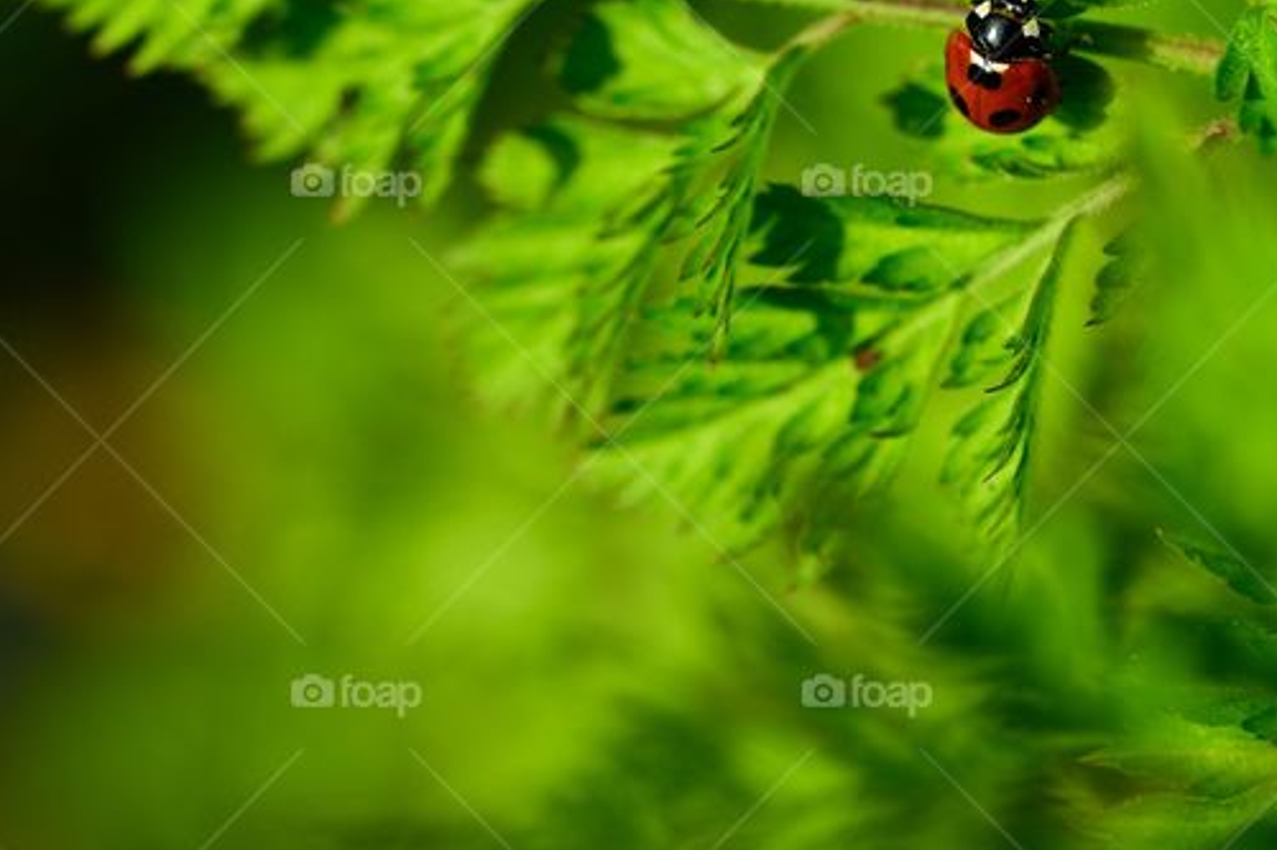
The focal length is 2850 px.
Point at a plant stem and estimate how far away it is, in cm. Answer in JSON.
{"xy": [1155, 52], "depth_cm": 13.3}
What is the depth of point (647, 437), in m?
0.139
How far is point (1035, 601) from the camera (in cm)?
15.1
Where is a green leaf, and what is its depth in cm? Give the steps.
Position in the image: (831, 361)
Endpoints: (606, 483), (1107, 197)
Apparent size = √((1107 − 606)² + (483 − 197)²) = 577 px
Actual size ≈ 2.8 cm
Depth = focal length × actual size / apparent size = 2850 × 2.8 / 577 = 13.8 cm
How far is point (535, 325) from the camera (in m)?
0.136
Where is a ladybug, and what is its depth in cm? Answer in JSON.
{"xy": [1002, 65], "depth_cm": 13.3}
